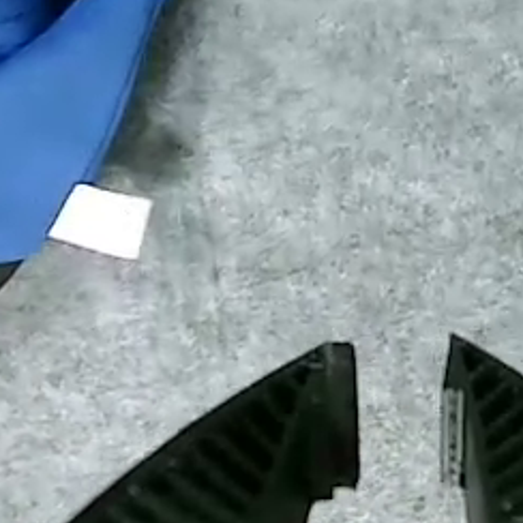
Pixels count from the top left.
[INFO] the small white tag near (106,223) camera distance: 20.7 cm
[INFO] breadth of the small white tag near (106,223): 1.8 cm
